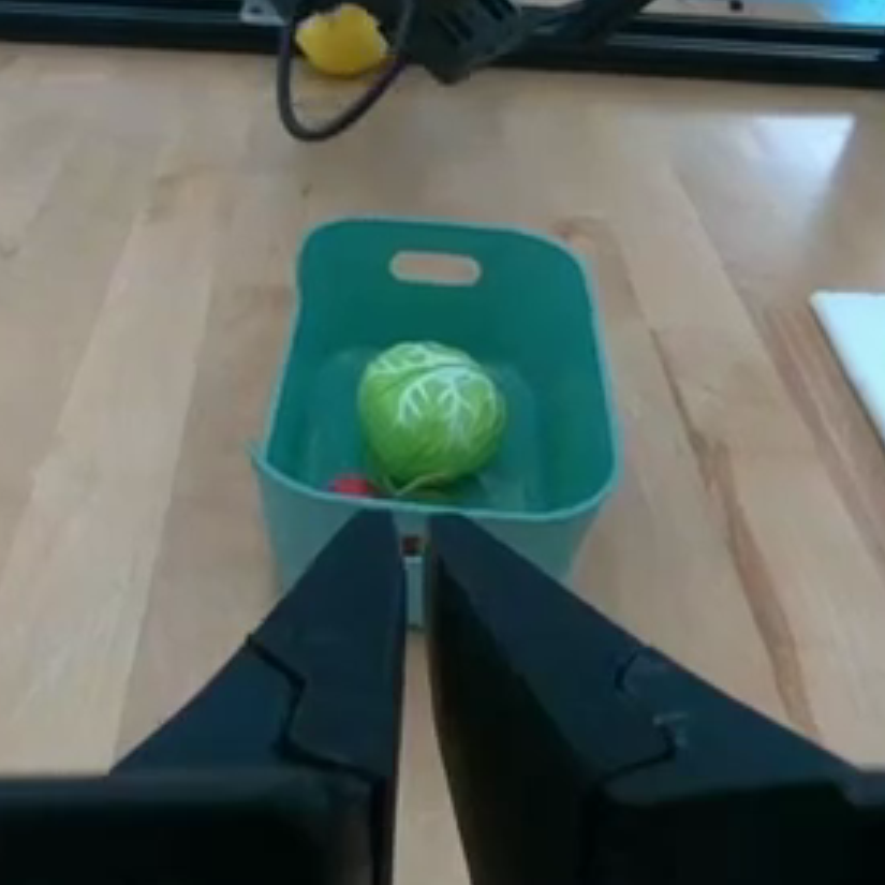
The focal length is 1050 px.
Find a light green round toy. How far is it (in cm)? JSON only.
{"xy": [432, 410], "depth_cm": 32.9}
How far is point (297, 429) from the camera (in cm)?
36.3
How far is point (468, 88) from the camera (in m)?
0.638
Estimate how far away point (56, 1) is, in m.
0.703
